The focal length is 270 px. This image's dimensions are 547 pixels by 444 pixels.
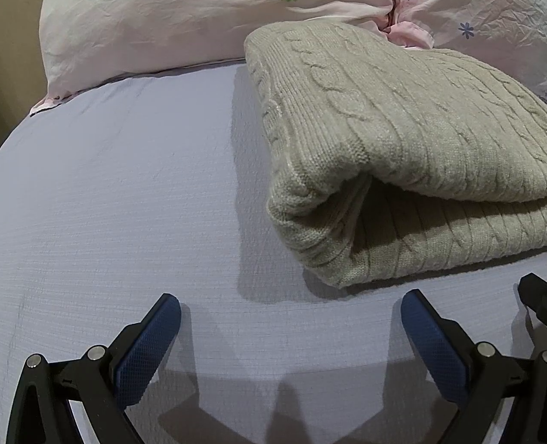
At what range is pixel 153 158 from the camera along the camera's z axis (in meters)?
0.177

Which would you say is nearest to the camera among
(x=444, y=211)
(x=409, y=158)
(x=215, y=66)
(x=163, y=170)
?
(x=409, y=158)

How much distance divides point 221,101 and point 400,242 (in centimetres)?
18.7

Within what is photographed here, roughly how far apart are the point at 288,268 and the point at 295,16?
0.268 meters

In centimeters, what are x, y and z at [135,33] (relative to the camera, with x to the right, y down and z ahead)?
(-16.3, -21.6, 21.9)

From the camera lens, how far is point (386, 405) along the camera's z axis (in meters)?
0.084

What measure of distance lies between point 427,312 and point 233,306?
0.271ft

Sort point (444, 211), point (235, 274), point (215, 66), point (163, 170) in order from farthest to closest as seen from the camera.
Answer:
point (215, 66)
point (163, 170)
point (235, 274)
point (444, 211)

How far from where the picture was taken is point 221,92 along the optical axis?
222 mm

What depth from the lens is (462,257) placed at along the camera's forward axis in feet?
0.337

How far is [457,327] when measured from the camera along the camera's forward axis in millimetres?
72

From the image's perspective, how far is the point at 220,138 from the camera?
0.183 metres

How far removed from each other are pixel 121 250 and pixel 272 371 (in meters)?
0.104

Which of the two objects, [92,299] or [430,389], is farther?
[92,299]

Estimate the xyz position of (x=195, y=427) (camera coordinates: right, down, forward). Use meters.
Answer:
(-0.034, 0.086, 0.084)

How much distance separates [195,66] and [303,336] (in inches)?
11.96

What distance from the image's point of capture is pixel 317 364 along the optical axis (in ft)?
0.323

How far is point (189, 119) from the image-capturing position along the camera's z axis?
20.0 centimetres

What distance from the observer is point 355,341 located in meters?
0.103

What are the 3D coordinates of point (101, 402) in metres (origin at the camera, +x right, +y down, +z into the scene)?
(-0.044, 0.045, 0.045)

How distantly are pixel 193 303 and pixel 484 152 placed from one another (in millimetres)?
144

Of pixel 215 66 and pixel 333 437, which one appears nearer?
pixel 333 437
